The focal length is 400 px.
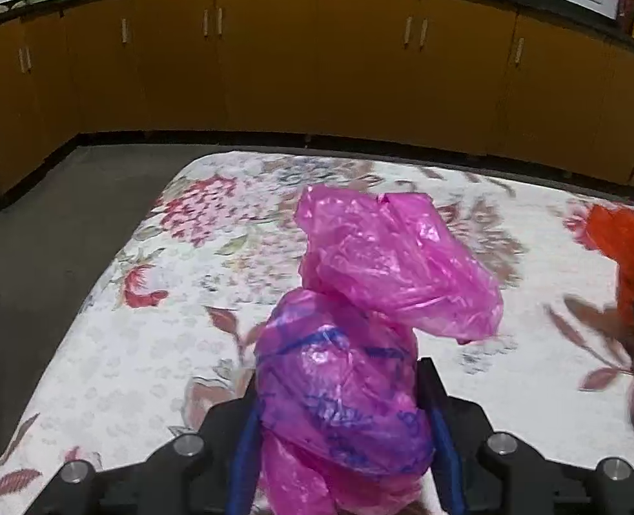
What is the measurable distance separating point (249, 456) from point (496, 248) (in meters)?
0.263

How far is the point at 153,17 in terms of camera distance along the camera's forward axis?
1.286 meters

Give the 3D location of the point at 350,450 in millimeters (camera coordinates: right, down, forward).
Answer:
(7, 42, 79)

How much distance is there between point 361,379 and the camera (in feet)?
0.280

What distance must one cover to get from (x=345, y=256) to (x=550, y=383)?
172 millimetres

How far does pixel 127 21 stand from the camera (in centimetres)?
129.4

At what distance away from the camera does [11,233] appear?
3.719 feet

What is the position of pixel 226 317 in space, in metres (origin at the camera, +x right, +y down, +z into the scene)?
(-0.052, 0.034, 0.224)

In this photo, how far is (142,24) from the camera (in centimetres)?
130.3

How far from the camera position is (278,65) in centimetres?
140.1

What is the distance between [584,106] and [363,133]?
974 millimetres

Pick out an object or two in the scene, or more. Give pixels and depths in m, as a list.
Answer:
- floral tablecloth (143, 363): 0.195 m
- crumpled pink plastic bag (356, 343): 0.090 m

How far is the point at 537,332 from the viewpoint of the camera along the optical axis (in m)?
0.219

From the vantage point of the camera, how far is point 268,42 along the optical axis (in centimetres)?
134.9

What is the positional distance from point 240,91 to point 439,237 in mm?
1573

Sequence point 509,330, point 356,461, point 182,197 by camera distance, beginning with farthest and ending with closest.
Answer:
point 182,197
point 509,330
point 356,461

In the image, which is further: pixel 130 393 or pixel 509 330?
pixel 509 330
